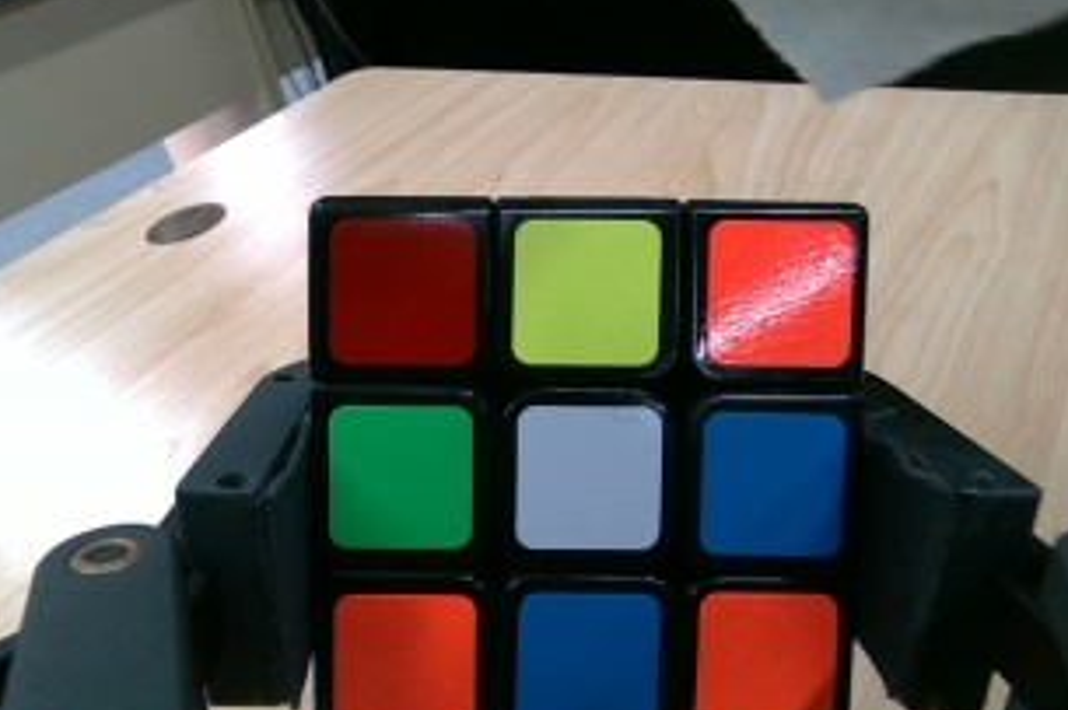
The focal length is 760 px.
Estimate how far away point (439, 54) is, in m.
1.284
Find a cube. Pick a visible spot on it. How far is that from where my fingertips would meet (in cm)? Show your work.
Where the fingertips would meet: pixel (553, 412), depth ≈ 11.2 cm
Cube: pixel (586, 466), depth ≈ 8.0 cm
Ahead = object depth − fingertip depth = 8.0 − 11.2 = -3.2 cm
Right of the fingertips ≈ 0.1 cm
Down from the fingertips ≈ 0.5 cm
Total distance = √(ahead² + right² + down²) = √((-3.2)² + 0.1² + 0.5²) = 3.2 cm
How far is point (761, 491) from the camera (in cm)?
8.0
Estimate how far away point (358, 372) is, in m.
0.081
